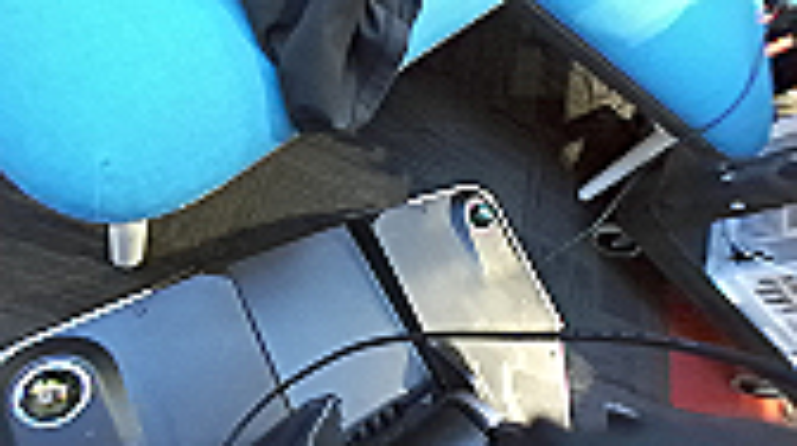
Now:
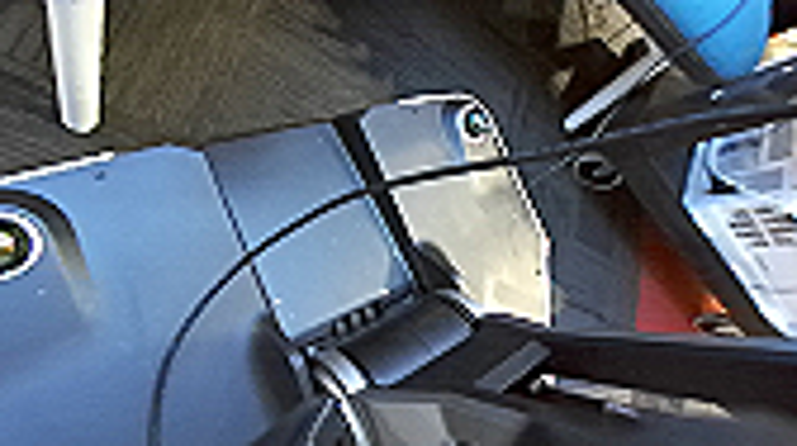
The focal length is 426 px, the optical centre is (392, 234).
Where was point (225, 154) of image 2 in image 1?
[253, 267]
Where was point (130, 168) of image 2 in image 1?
[168, 301]
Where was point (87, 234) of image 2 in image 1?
[129, 370]
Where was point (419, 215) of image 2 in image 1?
[433, 314]
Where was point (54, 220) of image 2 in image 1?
[102, 362]
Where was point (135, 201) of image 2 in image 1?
[173, 337]
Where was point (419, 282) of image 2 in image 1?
[437, 381]
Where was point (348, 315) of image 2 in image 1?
[370, 418]
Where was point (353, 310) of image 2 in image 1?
[374, 413]
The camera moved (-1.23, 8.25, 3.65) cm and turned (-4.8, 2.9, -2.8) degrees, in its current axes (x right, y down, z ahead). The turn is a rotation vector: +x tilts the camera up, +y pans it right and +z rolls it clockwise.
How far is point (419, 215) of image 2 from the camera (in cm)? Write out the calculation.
Same point in image 1: (433, 314)
Lens distortion: small
With the camera's turn undone = (433, 314) rotated by (4.8, -2.9, 2.8) degrees = (408, 279)
Shift in y = 279 − 215 = 64 px
Pixels from centre = 279 − 234 = 45 px
Depth = (focal length × move down − pixels from centre × move ahead) / shift = (426 × 8.25 − 45 × 3.65) / 64 = (3514.5 − 164.25) / 64 = 3350.25 / 64 = 52.3 cm
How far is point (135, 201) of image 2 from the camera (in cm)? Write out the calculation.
Same point in image 1: (173, 337)
Lens distortion: small
With the camera's turn undone = (173, 337) rotated by (4.8, -2.9, 2.8) degrees = (145, 291)
Shift in y = 291 − 201 = 90 px
Pixels from centre = 291 − 234 = 57 px
Depth = (focal length × move down − pixels from centre × move ahead) / shift = (426 × 8.25 − 57 × 3.65) / 90 = (3514.5 − 208.05) / 90 = 3306.45 / 90 = 36.7 cm
